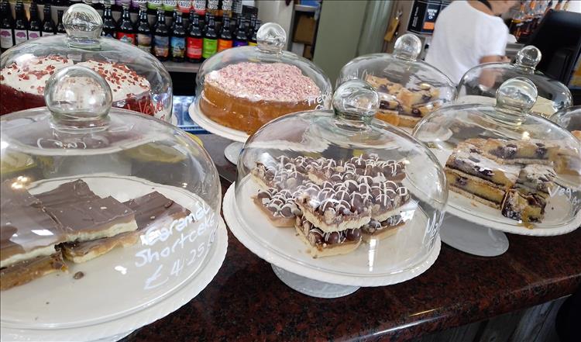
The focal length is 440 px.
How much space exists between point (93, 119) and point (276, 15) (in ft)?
10.5

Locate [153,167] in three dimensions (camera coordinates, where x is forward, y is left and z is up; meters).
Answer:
(1.06, 0.33, 0.01)

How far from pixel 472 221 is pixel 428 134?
1.46 ft

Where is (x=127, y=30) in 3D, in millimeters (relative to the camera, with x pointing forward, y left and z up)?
(3043, 1122, 965)

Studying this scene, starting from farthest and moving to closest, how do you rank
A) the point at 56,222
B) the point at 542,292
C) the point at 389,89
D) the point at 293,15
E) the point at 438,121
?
the point at 293,15 > the point at 389,89 > the point at 438,121 > the point at 542,292 > the point at 56,222

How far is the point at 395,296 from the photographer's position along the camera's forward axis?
1.25m

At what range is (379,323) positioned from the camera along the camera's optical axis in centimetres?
114

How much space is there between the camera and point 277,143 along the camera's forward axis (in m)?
1.34

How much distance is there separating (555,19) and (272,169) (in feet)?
9.61

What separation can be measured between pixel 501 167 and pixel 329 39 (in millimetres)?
4236

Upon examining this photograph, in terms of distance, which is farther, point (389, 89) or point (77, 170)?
point (389, 89)

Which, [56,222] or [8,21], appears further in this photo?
[8,21]

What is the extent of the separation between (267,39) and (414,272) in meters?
1.29

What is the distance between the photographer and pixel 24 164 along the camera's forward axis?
0.91 meters

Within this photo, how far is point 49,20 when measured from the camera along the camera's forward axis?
2.85 m

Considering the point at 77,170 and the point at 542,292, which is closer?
the point at 77,170

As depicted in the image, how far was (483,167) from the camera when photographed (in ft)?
5.17

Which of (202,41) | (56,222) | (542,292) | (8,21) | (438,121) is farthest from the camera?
(202,41)

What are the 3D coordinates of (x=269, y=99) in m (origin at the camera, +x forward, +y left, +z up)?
(1.82, 0.08, 0.29)

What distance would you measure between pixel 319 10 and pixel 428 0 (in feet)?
3.61

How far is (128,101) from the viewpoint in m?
1.54

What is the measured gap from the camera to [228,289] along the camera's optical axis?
1.16 metres

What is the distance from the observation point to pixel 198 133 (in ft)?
8.71
